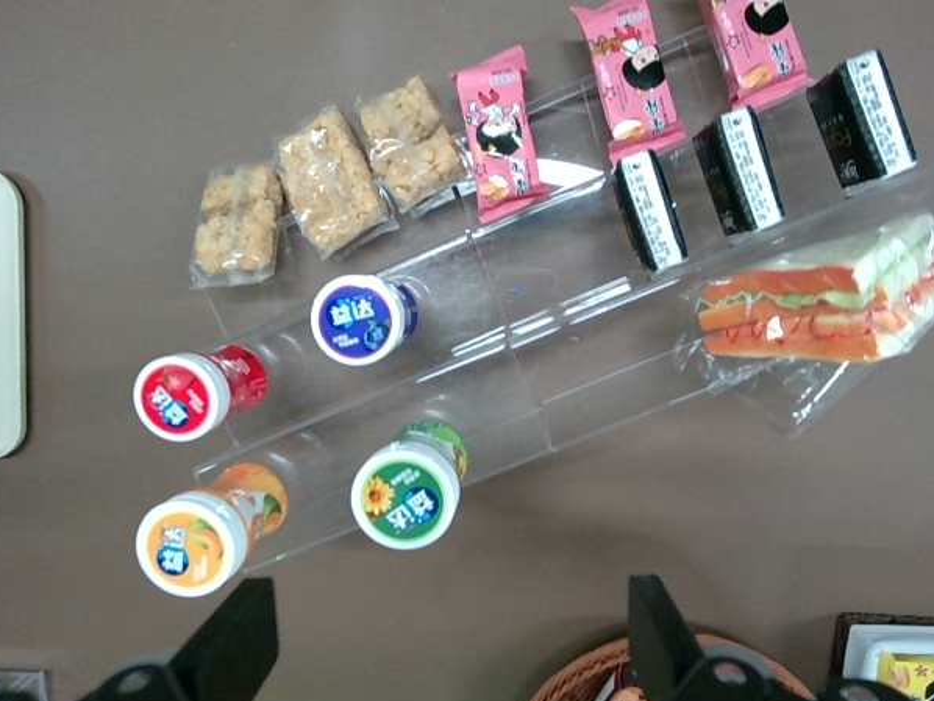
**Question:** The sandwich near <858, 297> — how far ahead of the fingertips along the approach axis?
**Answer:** About 12.1 centimeters along the axis.

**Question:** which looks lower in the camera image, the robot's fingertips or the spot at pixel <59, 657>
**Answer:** In the camera image, the spot at pixel <59, 657> appears lower than the robot's fingertips.

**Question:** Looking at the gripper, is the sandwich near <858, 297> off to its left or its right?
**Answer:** Looks like right.

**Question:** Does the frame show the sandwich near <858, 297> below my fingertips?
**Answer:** No.

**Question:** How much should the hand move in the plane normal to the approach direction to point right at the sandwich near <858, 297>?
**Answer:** It's 17.0 centimeters right and 7.3 centimeters up.

